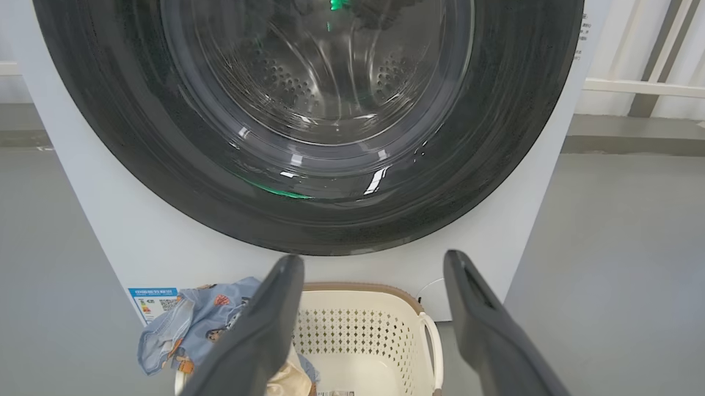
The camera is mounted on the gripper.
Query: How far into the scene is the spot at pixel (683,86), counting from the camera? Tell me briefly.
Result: About 1.121 m from the camera.
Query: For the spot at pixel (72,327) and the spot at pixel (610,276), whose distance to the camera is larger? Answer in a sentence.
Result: My answer is the spot at pixel (610,276).
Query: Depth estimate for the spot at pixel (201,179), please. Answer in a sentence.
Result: It's 0.406 m away.
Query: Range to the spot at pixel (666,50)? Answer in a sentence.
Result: It's roughly 1.071 m from the lens.
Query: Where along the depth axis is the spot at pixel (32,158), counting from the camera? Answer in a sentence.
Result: I'd say 1.140 m.
